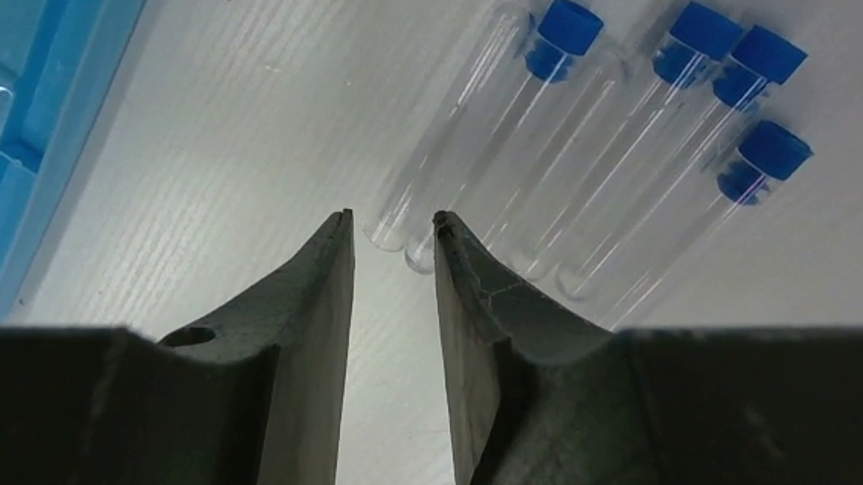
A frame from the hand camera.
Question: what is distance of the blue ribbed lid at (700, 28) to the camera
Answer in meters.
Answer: From the lens, the blue ribbed lid at (700, 28) is about 0.127 m away.

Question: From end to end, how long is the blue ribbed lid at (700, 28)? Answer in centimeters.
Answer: The longest visible dimension of the blue ribbed lid at (700, 28) is 1.3 cm.

